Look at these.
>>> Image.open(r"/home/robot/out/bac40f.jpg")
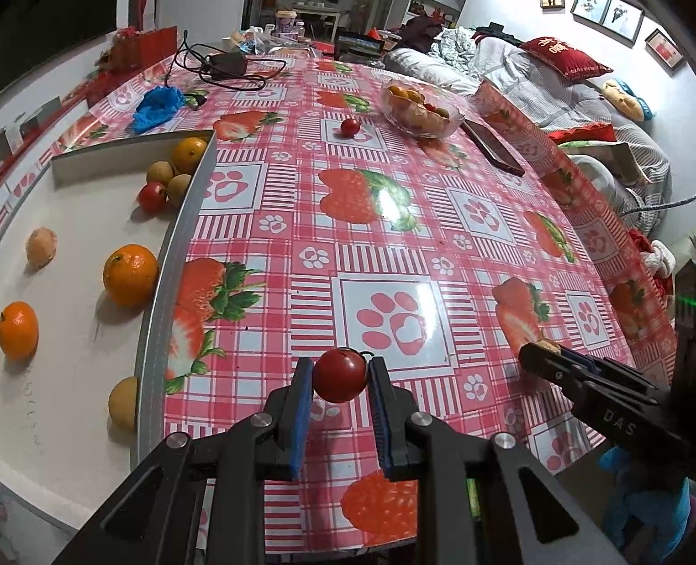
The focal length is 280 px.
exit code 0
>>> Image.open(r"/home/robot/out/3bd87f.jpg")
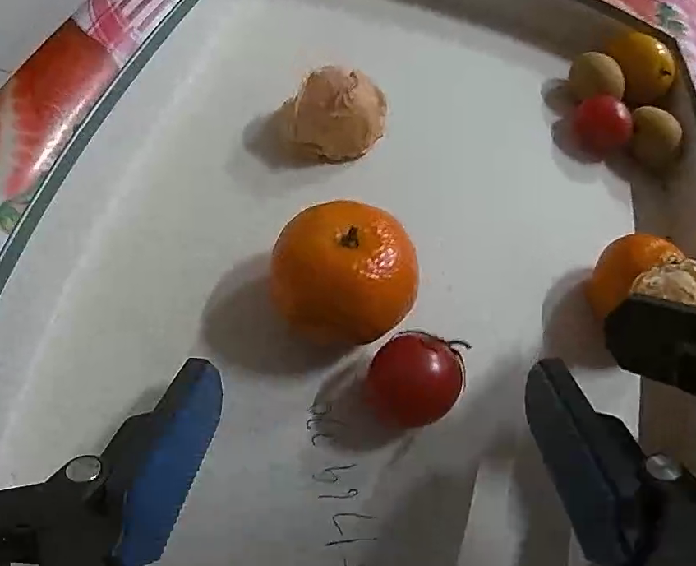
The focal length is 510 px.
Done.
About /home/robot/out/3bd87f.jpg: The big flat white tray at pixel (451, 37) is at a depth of 204mm.
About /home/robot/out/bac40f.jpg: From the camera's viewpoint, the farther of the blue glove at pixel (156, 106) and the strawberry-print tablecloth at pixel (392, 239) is the blue glove.
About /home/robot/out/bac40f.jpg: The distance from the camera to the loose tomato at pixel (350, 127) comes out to 281mm.
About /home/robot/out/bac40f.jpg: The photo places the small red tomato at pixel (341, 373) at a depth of 106mm.
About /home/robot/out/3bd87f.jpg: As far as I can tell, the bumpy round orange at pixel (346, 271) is 113mm from the camera.
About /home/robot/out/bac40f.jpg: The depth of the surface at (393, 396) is 84mm.
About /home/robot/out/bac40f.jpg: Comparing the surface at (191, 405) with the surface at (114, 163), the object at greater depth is the surface at (114, 163).
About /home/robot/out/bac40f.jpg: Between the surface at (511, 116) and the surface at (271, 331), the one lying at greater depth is the surface at (511, 116).
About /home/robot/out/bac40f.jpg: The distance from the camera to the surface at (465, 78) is 1432mm.
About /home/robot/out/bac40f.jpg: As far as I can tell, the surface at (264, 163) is 229mm from the camera.
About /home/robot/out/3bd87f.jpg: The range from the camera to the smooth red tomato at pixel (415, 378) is 115mm.
